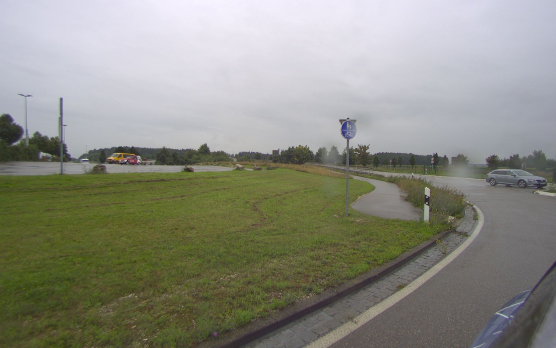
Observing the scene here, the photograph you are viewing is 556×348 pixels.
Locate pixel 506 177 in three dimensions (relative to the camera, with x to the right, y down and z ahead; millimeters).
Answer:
(20383, 563, 25175)

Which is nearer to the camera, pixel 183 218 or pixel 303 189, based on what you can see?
pixel 183 218

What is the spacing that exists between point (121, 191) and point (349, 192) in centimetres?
1159

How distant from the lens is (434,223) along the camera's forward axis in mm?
7673

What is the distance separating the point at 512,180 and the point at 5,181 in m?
32.8

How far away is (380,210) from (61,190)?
1032 centimetres

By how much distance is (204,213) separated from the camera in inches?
301

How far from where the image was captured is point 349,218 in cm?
874

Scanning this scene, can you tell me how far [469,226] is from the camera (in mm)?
8030

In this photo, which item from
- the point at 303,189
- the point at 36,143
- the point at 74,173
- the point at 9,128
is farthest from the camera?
the point at 36,143

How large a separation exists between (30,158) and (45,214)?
174ft

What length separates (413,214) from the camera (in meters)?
9.80

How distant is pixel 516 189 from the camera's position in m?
21.0

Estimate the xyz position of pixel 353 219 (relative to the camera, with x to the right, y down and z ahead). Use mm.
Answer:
(2396, 1414, 8693)

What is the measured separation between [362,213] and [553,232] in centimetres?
471

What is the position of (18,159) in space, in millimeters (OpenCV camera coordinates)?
(-36976, -1595, 41621)

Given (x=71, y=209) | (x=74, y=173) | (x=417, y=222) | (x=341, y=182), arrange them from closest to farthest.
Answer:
(x=71, y=209) < (x=417, y=222) < (x=74, y=173) < (x=341, y=182)

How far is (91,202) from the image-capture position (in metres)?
7.72

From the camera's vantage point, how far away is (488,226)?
26.6 ft

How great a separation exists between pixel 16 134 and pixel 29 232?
46.5 m

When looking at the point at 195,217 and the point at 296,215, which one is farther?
the point at 296,215

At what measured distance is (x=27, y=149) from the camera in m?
46.0

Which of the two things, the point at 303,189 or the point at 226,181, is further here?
the point at 303,189
